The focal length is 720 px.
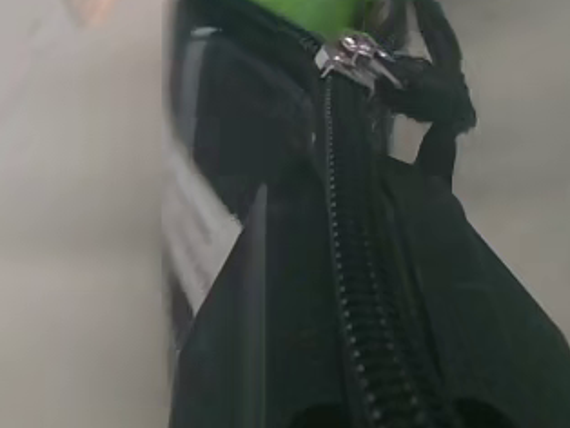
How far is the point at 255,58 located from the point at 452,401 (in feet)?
0.23

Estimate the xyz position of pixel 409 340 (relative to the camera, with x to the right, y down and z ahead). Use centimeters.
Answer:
(1.1, 1.1, 6.3)

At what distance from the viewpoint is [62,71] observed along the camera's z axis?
46.0 centimetres

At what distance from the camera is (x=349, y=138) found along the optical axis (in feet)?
0.27

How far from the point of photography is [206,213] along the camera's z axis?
130 millimetres

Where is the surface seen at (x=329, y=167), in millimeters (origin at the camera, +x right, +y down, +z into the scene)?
(5, -5, 80)

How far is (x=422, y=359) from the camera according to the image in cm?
6.2

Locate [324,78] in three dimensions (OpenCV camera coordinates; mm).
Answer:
(5, -18, 95)

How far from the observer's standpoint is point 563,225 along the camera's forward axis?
0.704 ft

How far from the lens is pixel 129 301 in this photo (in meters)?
0.27

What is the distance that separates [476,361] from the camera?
0.06 m

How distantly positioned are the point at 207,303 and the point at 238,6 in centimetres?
6.5

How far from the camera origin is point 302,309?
0.220 feet

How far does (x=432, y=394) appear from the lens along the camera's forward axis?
0.197 ft

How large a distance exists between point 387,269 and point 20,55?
506 mm
